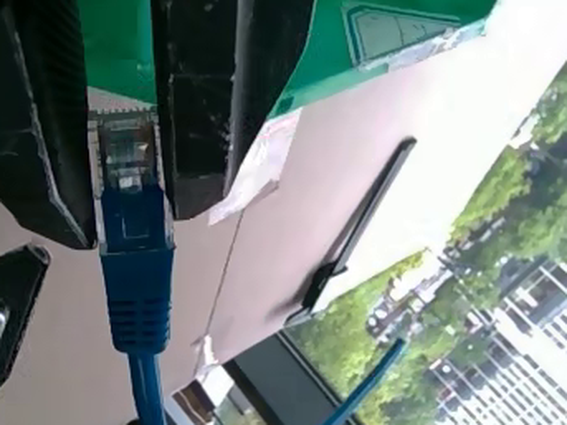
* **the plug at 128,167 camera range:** 0.09 m
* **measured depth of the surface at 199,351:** 0.62 m
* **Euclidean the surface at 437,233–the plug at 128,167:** 0.85 m
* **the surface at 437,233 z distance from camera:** 0.91 m
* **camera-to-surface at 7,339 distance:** 0.08 m
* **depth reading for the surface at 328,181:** 0.54 m
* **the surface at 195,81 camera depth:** 0.07 m
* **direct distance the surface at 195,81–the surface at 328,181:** 0.48 m
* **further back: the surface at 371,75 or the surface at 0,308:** The surface at 371,75
